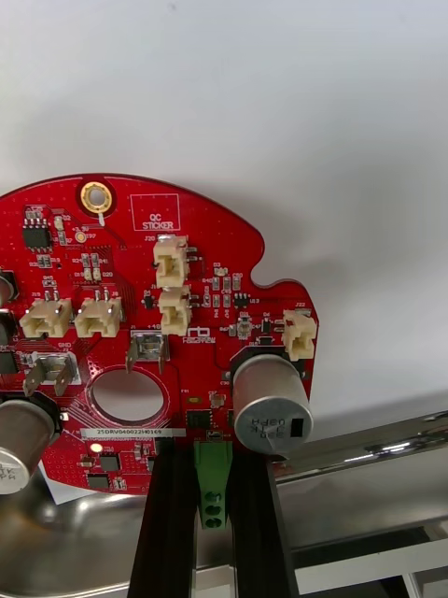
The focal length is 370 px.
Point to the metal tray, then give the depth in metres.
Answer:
[372, 448], 0.130 metres

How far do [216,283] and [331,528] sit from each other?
91 millimetres

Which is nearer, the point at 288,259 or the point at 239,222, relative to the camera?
the point at 239,222

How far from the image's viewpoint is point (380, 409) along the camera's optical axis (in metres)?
0.132

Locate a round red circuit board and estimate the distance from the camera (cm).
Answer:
[139, 308], 8.8 cm

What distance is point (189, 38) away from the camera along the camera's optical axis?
0.273 ft

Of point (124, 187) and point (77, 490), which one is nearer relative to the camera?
point (124, 187)

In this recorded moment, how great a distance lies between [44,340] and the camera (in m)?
0.091

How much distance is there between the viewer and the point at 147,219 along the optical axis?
81 mm

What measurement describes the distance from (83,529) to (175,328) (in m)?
0.094

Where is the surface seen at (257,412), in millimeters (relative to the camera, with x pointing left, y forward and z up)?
(-9, 82, -28)

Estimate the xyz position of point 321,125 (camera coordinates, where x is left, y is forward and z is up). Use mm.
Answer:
(-27, 93, 42)

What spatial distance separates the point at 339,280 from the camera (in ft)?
0.361

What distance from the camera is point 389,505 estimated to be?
0.384 feet

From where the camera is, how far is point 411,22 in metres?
0.086

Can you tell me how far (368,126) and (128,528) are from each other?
5.75 inches

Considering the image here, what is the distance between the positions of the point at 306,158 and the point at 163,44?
0.044 metres

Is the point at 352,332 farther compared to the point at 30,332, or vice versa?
the point at 352,332

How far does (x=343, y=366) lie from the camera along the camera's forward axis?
0.404 feet
